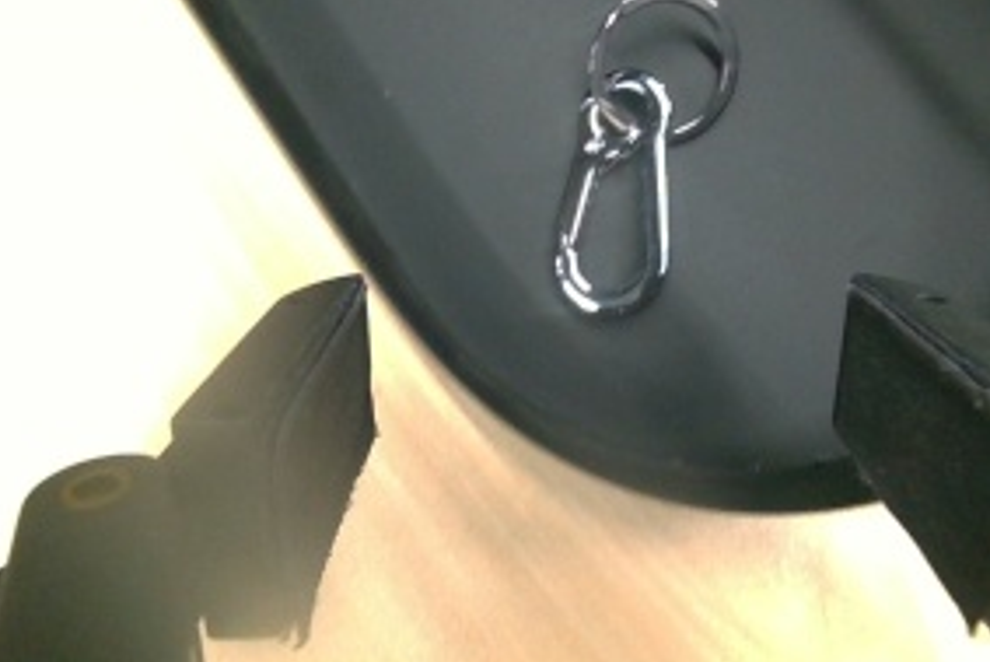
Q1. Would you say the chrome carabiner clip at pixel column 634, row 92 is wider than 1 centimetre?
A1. yep

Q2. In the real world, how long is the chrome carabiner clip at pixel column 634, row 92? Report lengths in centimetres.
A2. 4.9 centimetres

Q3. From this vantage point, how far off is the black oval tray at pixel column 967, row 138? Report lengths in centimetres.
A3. 15.5 centimetres

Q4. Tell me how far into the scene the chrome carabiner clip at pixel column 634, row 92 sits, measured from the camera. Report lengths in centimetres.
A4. 15.8 centimetres

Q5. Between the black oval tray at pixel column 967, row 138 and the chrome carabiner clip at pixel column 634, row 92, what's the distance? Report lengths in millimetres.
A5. 68 millimetres

